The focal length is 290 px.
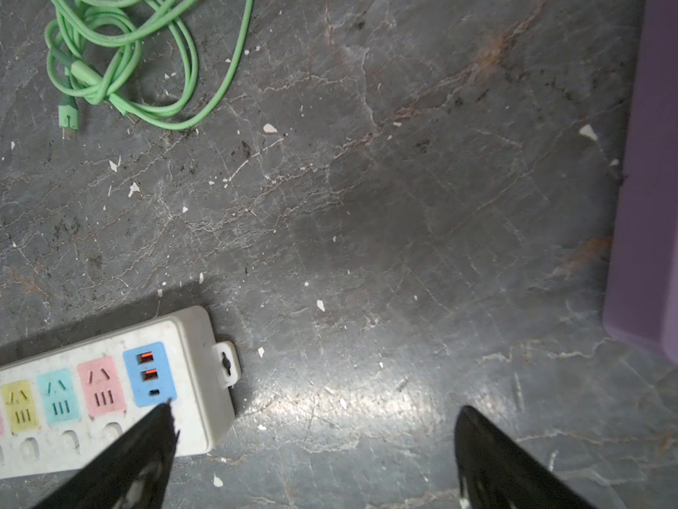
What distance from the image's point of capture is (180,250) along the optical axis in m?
0.19

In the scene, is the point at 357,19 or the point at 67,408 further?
the point at 67,408

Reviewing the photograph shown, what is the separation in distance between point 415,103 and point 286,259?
0.11 metres

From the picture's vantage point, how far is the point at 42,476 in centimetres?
23.1

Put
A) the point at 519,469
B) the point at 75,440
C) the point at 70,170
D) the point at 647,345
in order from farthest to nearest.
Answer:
the point at 70,170, the point at 75,440, the point at 647,345, the point at 519,469

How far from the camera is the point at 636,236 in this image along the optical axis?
0.420 feet

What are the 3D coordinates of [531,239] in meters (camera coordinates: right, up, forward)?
(0.093, 0.007, 0.148)

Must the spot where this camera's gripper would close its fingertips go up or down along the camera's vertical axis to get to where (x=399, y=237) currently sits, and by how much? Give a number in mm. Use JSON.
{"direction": "up", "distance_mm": 59}

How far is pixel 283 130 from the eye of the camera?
0.556 feet

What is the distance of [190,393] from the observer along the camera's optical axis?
158mm

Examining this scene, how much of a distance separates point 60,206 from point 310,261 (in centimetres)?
21.0

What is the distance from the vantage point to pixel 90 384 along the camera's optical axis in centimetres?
17.3

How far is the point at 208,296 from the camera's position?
186 mm

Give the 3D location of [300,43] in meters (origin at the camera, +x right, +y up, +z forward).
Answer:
(-0.023, 0.115, 0.164)

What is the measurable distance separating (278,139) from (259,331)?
0.11 m

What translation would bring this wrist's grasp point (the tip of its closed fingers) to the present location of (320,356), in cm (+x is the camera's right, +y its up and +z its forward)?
(-0.3, -0.8, 7.9)

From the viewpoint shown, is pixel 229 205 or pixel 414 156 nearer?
pixel 414 156

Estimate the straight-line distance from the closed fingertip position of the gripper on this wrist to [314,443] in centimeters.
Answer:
10.2

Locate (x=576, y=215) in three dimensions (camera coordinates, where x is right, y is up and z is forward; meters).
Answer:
(0.111, 0.017, 0.144)

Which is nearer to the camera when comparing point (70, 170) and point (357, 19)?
point (357, 19)

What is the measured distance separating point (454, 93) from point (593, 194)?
0.257 feet

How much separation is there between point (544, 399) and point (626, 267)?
0.07m

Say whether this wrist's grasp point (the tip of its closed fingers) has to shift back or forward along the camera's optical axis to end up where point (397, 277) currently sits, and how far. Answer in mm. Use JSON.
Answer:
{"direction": "forward", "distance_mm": 68}

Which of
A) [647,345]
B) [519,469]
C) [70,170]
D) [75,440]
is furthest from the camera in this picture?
[70,170]

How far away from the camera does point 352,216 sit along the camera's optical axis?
0.539 feet

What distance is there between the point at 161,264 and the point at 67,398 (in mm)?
104

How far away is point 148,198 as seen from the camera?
19.1 cm
